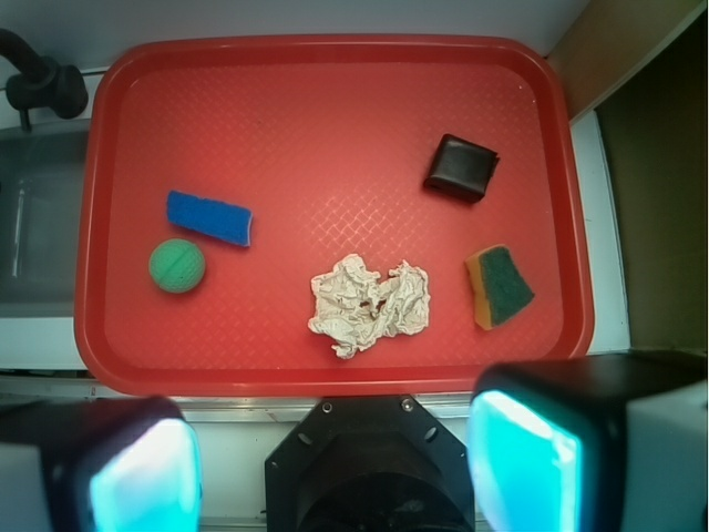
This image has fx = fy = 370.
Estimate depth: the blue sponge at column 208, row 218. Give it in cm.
28.8 centimetres
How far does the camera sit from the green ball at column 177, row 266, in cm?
25.8 centimetres
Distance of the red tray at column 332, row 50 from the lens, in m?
0.315 metres
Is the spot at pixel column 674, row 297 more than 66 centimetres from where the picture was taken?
no
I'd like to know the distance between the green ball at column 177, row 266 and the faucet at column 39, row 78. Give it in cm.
21.8 centimetres
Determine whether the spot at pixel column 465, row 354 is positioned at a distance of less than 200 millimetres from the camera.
no
